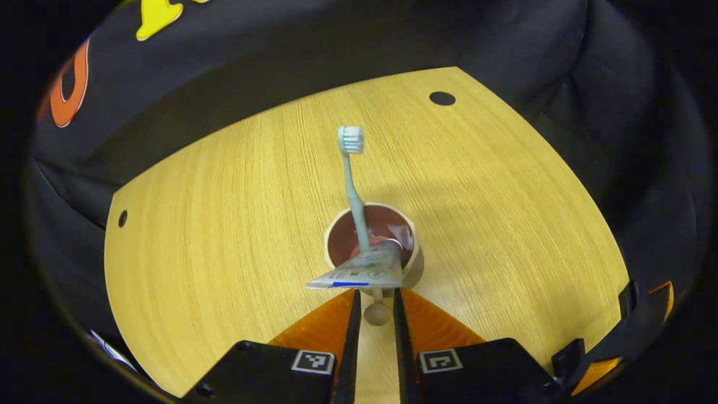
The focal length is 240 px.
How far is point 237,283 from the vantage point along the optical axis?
272 mm

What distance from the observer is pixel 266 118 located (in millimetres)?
430

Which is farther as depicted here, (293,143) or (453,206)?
(293,143)

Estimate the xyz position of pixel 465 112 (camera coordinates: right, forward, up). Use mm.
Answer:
(202, 380, 198)

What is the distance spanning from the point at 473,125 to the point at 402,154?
16.2 centimetres

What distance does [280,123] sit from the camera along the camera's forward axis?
1.367ft

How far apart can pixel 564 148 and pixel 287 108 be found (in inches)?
27.33

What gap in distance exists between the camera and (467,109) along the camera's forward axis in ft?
1.256

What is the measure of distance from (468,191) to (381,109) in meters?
0.237

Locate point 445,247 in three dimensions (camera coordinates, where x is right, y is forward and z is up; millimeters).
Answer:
(103, 258, -62)

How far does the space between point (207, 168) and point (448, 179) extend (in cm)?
45.2

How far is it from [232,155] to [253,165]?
0.073 m

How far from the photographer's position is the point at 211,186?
14.46 inches

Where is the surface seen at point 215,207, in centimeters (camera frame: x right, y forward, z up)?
(-24.7, 33.9, -1.1)

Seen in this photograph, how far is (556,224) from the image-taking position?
0.242 m

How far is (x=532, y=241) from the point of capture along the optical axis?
23.8cm

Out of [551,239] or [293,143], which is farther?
[293,143]

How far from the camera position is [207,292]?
0.268 m

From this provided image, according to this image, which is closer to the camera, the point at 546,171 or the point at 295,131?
the point at 546,171

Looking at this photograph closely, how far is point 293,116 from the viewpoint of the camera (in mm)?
420

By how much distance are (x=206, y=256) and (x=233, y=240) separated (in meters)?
0.065
